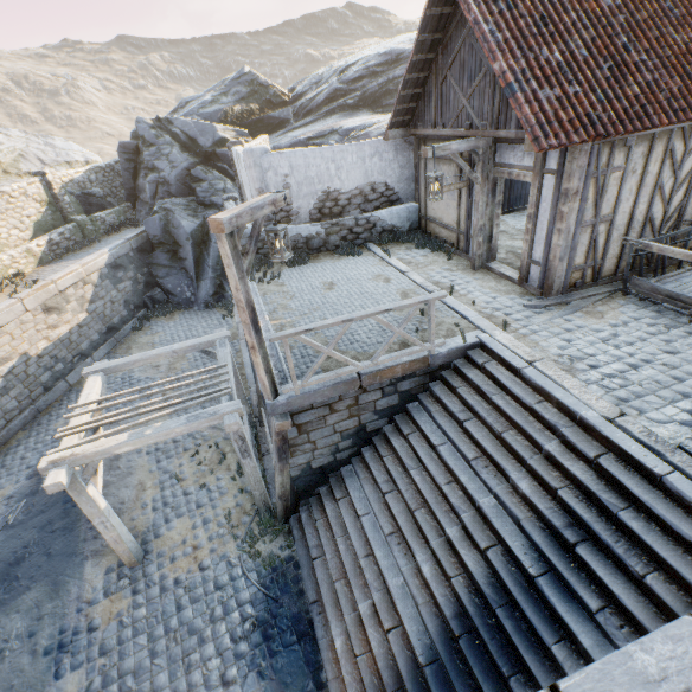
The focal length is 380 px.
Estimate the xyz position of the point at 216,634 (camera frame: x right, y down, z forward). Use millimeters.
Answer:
(-2212, 4908, 6410)

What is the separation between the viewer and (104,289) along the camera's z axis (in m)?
15.4

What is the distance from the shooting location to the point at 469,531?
5437mm

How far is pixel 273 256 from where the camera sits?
20.3 ft

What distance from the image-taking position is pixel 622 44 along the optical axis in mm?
6971

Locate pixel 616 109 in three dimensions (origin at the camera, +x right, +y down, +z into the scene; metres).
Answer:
(4.54, -3.98, 6.49)

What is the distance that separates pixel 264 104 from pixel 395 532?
26705 millimetres

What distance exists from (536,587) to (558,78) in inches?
305

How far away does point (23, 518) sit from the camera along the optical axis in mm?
8836

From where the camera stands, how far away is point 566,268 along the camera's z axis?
7.66 m

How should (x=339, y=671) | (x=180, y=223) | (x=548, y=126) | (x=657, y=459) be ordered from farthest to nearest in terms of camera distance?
(x=180, y=223)
(x=548, y=126)
(x=339, y=671)
(x=657, y=459)

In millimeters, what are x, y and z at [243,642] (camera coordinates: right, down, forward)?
(-1706, 4926, 6268)

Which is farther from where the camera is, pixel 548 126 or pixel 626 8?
pixel 626 8

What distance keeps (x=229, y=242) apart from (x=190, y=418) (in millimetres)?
3268

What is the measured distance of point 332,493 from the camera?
7635mm

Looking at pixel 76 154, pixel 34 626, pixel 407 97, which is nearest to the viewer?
pixel 34 626

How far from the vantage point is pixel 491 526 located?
5.33 m

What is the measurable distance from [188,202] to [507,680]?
19402 mm

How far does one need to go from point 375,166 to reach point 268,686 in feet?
40.8

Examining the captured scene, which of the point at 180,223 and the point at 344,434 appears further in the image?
the point at 180,223

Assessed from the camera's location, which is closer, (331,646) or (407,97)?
(331,646)

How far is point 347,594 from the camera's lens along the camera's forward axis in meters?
6.22

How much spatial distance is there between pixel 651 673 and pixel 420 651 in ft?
9.41
